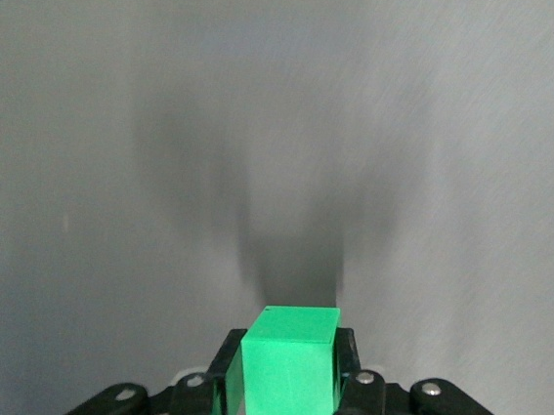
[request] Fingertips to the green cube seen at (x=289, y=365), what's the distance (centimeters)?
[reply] 2.7
